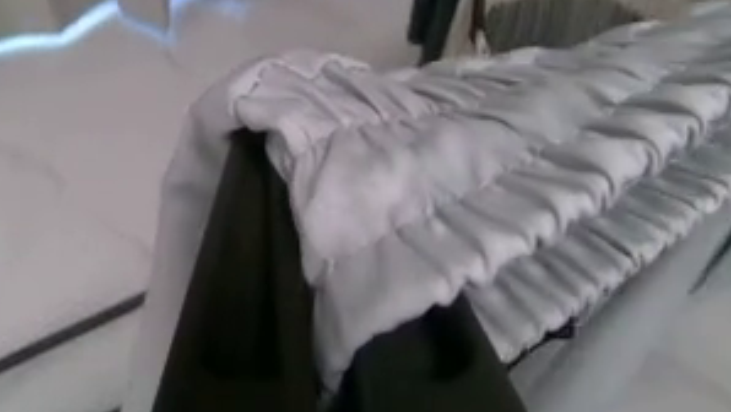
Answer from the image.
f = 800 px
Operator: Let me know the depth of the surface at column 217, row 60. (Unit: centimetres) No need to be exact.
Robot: approximately 144 centimetres
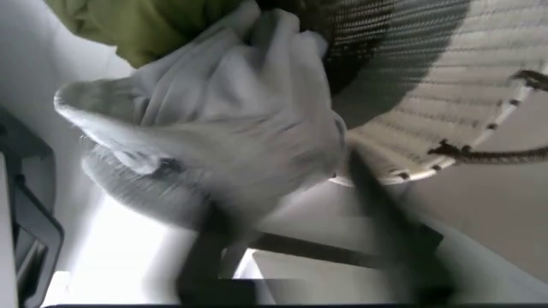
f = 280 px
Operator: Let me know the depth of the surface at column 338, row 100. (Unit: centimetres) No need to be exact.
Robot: approximately 51 centimetres
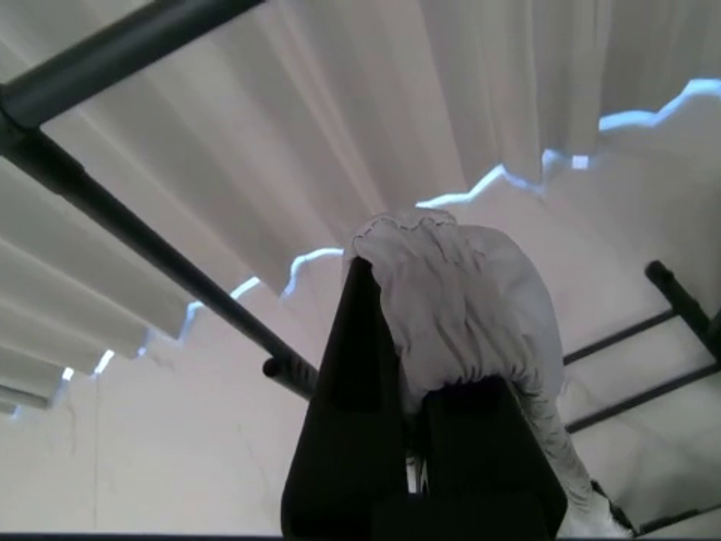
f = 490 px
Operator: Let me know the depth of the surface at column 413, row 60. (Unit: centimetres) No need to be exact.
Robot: approximately 106 centimetres
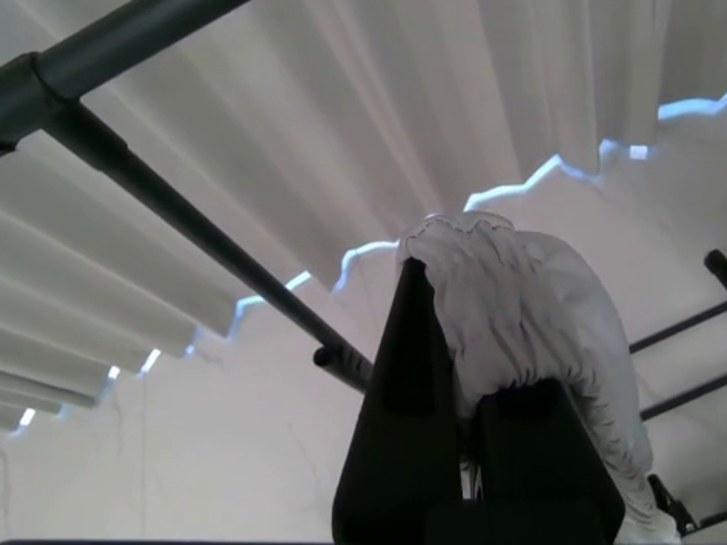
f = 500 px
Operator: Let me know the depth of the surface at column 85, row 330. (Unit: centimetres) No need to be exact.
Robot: approximately 149 centimetres
